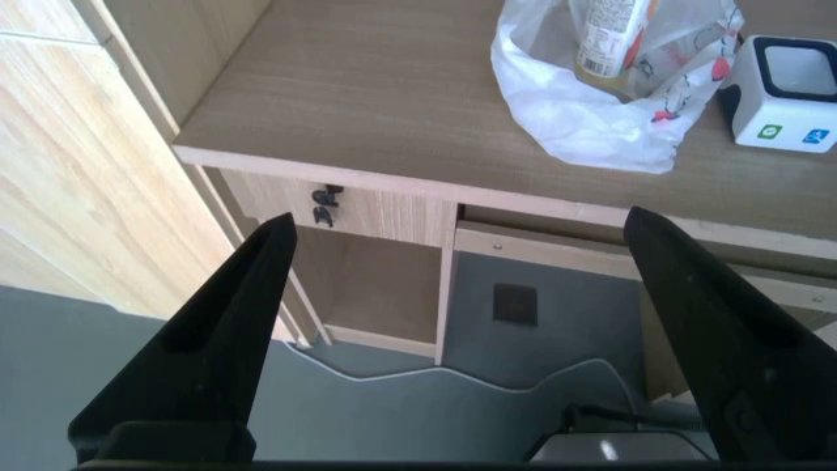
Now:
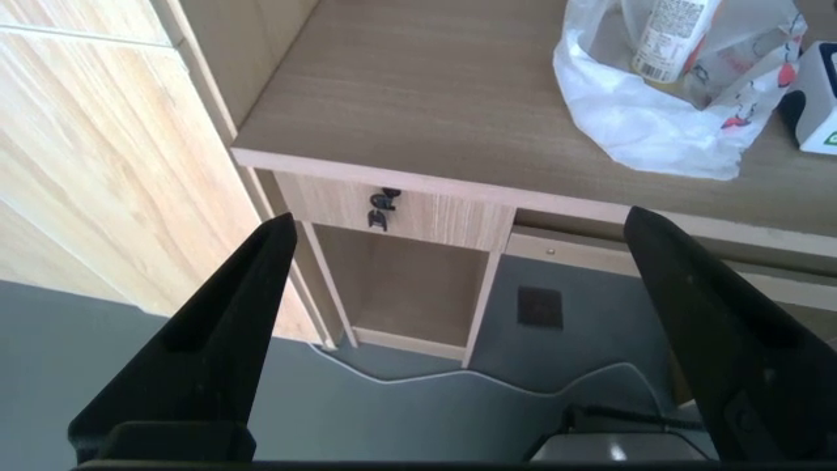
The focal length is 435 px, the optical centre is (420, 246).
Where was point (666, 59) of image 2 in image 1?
[605, 54]
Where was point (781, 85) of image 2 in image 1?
[715, 79]
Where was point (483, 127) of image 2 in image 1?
[423, 123]
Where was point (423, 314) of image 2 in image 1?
[394, 312]
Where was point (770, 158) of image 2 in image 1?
[708, 152]
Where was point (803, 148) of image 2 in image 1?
[738, 141]
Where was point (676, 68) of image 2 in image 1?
[617, 63]
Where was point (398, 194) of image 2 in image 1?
[340, 190]
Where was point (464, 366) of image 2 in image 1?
[438, 364]
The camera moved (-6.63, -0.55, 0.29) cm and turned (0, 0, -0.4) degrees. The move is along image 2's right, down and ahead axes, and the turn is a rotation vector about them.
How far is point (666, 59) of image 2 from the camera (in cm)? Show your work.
Match in image 1: (605, 54)
Lens distortion: small
Corrected for the turn = (605, 54) rotated by (0, 0, 0.4) degrees = (606, 55)
Disparity in x = 606 − 666 = -60 px
Pixels from centre = 606 − 420 = 186 px
Depth = (focal length × move right − pixels from centre × move ahead) ÷ disparity = (435 × (-6.63) − 186 × 0.29) ÷ (-60) = (-2884.05 − 53.94) ÷ (-60) = -2937.99 ÷ (-60) = 49.0 cm
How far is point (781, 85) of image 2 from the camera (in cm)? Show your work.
Match in image 1: (715, 79)
Lens distortion: small
Corrected for the turn = (715, 79) rotated by (0, 0, 0.4) degrees = (716, 81)
Disparity in x = 716 − 781 = -65 px
Pixels from centre = 716 − 420 = 296 px
Depth = (focal length × move right − pixels from centre × move ahead) ÷ disparity = (435 × (-6.63) − 296 × 0.29) ÷ (-65) = (-2884.05 − 85.84) ÷ (-65) = -2969.89 ÷ (-65) = 45.7 cm
